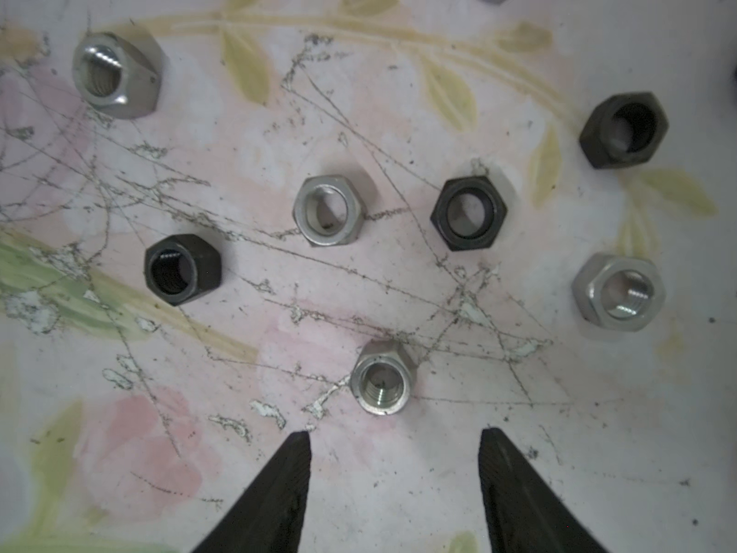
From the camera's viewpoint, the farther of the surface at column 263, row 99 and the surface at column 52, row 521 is the surface at column 52, row 521.
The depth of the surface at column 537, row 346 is 11.7 centimetres.
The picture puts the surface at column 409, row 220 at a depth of 12.0 centimetres.
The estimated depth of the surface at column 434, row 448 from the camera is 13.0 centimetres.
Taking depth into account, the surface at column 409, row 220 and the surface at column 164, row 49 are 11.7 centimetres apart.
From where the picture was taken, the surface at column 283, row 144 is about 12.5 centimetres away.
